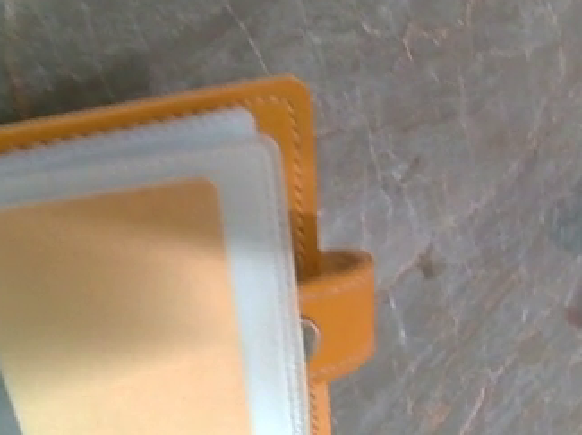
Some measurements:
- Report the point-to-point distance between the surface at [165, 129] and the tan card at pixel [102, 346].
- I get 35mm.
- Report the point-to-point distance between the surface at [285, 271] and the surface at [527, 74].
- I get 164mm.
- Report the point-to-point distance between the surface at [145, 49] and the surface at [332, 90].
- I get 54mm.
- Report the point-to-point distance between the surface at [235, 115] and the surface at [99, 403].
- I get 52mm.
- Which of the two, the surface at [527, 74] or the tan card at pixel [102, 346], is further from the camera?
- The surface at [527, 74] sits farther back.
- So how far away from us is the surface at [235, 115] in this picture?
- The camera is 122mm from the surface at [235, 115].
- What depth does the camera see the surface at [332, 90] at?
- The camera is 176mm from the surface at [332, 90].
- Need depth of the surface at [99, 403] from the camera.
- It's roughly 116mm from the lens.
